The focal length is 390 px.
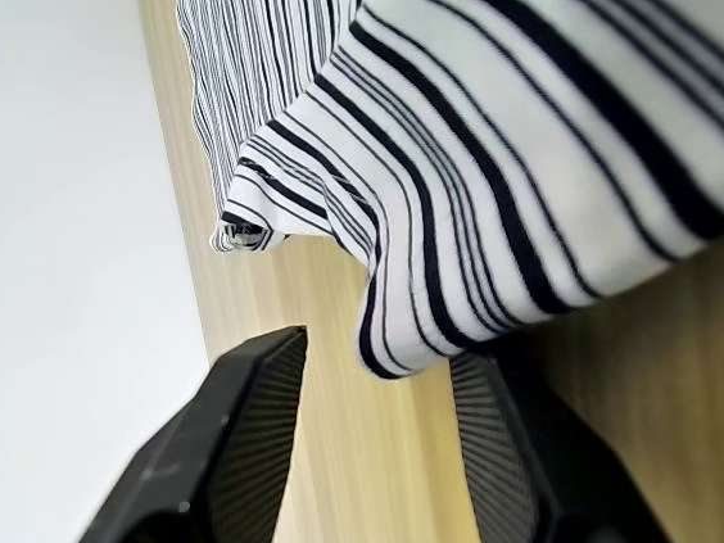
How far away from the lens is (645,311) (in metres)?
0.067

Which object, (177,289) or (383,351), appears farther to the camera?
(177,289)

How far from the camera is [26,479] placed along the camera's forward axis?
51.4 cm

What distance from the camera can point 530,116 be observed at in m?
0.065

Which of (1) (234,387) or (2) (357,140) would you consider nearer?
(1) (234,387)

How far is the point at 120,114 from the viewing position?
0.640 meters

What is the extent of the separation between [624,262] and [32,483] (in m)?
0.727

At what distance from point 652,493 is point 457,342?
0.151ft

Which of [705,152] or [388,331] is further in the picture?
[388,331]

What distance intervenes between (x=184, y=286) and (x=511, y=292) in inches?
26.28

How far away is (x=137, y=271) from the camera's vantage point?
0.622m

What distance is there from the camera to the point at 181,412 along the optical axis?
0.207 feet

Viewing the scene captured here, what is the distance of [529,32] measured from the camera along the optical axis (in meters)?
0.063

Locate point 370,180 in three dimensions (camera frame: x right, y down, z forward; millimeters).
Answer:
(2, -21, 90)

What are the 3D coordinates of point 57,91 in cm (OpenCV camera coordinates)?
(-45.2, -26.6, 60.1)

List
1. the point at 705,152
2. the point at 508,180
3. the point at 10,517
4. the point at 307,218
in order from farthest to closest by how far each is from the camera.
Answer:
the point at 10,517
the point at 307,218
the point at 508,180
the point at 705,152

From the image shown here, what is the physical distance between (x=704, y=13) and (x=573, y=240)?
0.101ft

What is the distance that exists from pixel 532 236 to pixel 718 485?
5.2 centimetres

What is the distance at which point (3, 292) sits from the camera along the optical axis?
53.3 centimetres

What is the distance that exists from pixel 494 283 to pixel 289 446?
0.054 m

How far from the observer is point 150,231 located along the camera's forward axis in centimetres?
63.9

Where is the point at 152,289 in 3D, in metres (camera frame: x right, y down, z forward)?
(-0.334, 0.029, 0.627)

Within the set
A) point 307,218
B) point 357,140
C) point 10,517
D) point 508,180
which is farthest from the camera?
point 10,517
